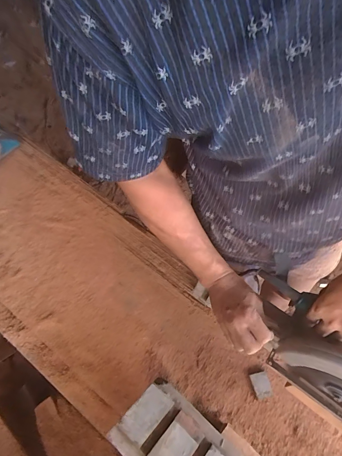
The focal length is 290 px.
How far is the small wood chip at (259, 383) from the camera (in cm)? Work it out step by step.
Edge pixels: (256, 372), (266, 398)
Actual size ≈ 5.9 cm
Size in the image = √((266 - 256)² + (398 - 372)²) = 28 px
Distance from the camera = focal length · actual size / size in the image = 290 · 5.9 / 28 = 61.1 cm
